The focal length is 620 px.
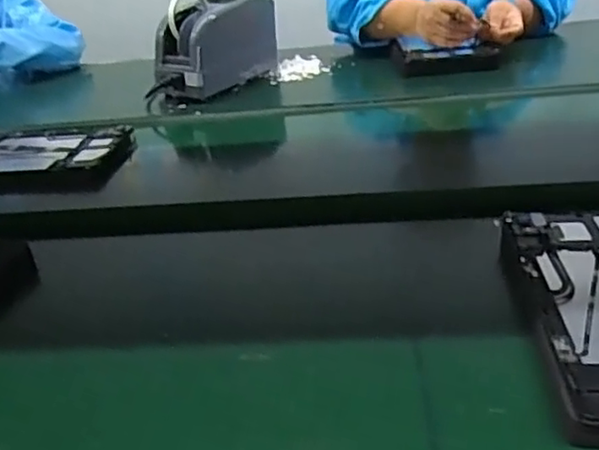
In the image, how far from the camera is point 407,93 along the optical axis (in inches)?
38.80

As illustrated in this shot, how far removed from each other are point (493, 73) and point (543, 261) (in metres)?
0.580

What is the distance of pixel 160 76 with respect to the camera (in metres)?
0.965

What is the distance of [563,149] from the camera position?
1304 mm

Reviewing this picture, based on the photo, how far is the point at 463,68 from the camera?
97.8cm

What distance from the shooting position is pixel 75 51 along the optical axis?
1.204 metres

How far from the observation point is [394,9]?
1.045m

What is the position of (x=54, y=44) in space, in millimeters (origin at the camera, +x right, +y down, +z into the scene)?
(-461, -340, 1159)

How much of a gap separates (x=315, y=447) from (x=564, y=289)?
22.3cm

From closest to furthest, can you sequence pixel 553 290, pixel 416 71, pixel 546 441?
pixel 546 441, pixel 553 290, pixel 416 71

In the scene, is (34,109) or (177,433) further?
(34,109)

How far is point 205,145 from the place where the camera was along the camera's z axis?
3.363 ft

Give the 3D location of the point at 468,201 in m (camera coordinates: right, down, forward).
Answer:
(0.238, -0.033, 0.883)

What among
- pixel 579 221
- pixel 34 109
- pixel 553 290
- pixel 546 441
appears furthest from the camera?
pixel 34 109

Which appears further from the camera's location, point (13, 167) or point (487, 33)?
point (487, 33)

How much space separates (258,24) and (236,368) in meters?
0.727

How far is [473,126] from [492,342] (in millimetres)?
881

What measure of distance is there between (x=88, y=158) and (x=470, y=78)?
595 mm

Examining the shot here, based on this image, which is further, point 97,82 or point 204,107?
point 97,82

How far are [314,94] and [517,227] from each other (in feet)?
2.130

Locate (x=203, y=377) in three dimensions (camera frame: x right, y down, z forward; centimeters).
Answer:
(-6.8, 10.8, 44.3)

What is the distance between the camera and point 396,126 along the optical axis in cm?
130.9

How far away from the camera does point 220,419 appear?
406 mm
